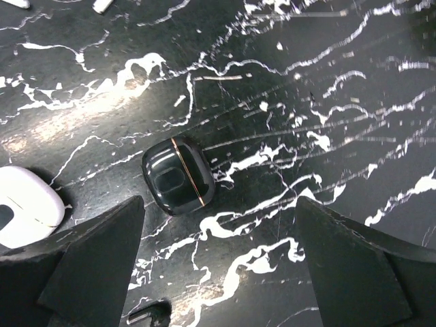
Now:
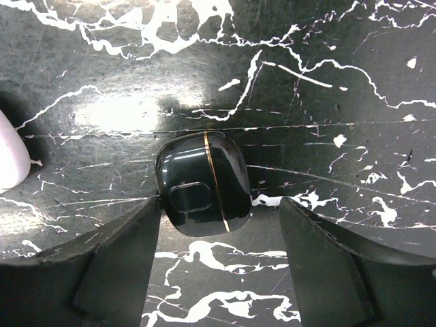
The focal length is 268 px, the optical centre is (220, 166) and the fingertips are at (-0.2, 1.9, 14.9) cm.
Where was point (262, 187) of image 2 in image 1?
[230, 157]
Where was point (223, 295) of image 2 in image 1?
[243, 258]
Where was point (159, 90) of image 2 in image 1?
[137, 121]
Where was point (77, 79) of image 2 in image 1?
[81, 135]
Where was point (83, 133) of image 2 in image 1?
[95, 171]
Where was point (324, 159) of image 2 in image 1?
[261, 122]
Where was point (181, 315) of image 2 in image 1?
[218, 293]
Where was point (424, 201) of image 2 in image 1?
[340, 123]
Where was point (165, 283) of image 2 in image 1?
[194, 268]
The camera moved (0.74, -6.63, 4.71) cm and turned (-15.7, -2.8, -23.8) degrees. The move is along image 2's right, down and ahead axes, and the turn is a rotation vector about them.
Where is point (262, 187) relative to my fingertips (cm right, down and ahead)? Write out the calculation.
Match in image 1: (230, 157)
Lens distortion: small
Without the rotation = (230, 157) rotated by (15.7, 2.8, 23.8) degrees = (262, 91)
Disparity in y = 91 - 187 = -96 px
Pixels from centre = 91 - 166 = -75 px
Depth = (focal length × move down - pixels from centre × move ahead) / disparity = (268 × (-6.63) - (-75) × 4.71) / (-96) = (-1776.84 - (-353.25)) / (-96) = -1423.59 / (-96) = 14.8 cm
Right of the camera = (x - centre x) × depth / focal length = (262 - 220) × 14.8 / 268 = 2.3 cm
Down from the camera = (y - centre y) × depth / focal length = (187 - 166) × 14.8 / 268 = 1.2 cm
From the fingertips = (right, down, depth) - fingertips = (2.3, 1.2, 14.8) - (-0.2, 1.9, 14.9) = (2.5, -0.7, -0.1) cm
If I closed now, would that point be between the fingertips? maybe
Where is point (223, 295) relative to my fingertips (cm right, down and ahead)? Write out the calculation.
Match in image 1: (243, 258)
Lens distortion: small
Without the rotation = (243, 258) rotated by (15.7, 2.8, 23.8) degrees = (232, 187)
Disparity in y = 187 - 295 = -108 px
Pixels from centre = 187 - 166 = 21 px
Depth = (focal length × move down - pixels from centre × move ahead) / disparity = (268 × (-6.63) - 21 × 4.71) / (-108) = (-1776.84 - 98.91) / (-108) = -1875.75 / (-108) = 17.4 cm
Right of the camera = (x - centre x) × depth / focal length = (223 - 220) × 17.4 / 268 = 0.2 cm
Down from the camera = (y - centre y) × depth / focal length = (295 - 166) × 17.4 / 268 = 8.4 cm
From the fingertips = (right, down, depth) - fingertips = (0.2, 8.4, 17.4) - (-0.2, 1.9, 14.9) = (0.4, 6.5, 2.5) cm
If I closed now, would that point be between the fingertips? no
